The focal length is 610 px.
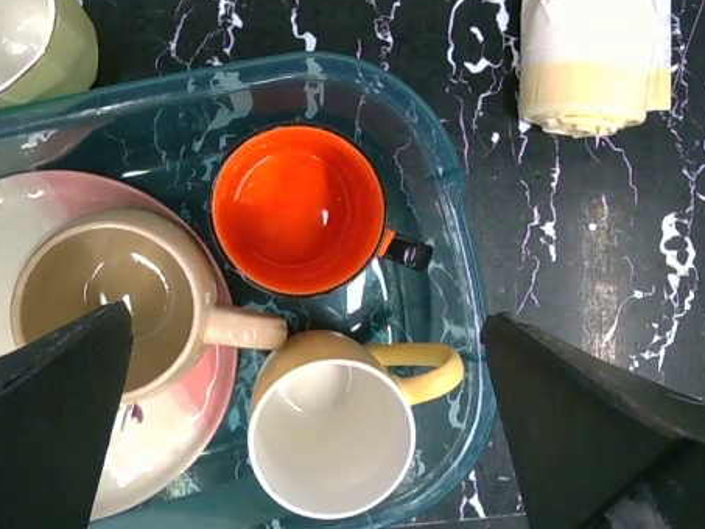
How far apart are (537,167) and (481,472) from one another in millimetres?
210

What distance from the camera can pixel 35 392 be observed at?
0.096m

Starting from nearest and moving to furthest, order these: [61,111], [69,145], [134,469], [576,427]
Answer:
[576,427], [61,111], [69,145], [134,469]

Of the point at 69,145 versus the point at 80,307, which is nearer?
the point at 80,307

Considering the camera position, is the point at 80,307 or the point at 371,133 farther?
the point at 371,133

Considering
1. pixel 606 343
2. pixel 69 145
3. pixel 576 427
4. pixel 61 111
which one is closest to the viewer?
pixel 576 427

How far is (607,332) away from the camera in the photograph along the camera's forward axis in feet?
1.402

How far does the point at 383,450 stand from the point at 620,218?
0.236 m

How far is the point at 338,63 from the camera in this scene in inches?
11.71

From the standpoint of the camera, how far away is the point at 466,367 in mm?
333

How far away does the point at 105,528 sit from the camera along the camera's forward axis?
36.1 centimetres

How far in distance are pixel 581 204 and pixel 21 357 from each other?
382 mm

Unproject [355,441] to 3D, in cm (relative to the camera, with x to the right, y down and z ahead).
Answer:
(0.1, 9.0, 31.5)

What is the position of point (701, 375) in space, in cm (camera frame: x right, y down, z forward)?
(24.5, 7.8, 44.2)

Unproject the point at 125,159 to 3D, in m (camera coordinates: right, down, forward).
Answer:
(-0.138, -0.064, 0.359)

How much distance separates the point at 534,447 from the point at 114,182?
0.291m

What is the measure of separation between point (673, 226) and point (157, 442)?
0.369 metres

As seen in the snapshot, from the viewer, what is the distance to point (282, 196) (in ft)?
1.093

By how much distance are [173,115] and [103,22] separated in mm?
97

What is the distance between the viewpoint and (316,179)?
0.336 m

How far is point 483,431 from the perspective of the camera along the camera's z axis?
0.330 metres

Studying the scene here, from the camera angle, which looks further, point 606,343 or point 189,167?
point 606,343

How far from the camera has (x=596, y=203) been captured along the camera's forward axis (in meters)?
0.416
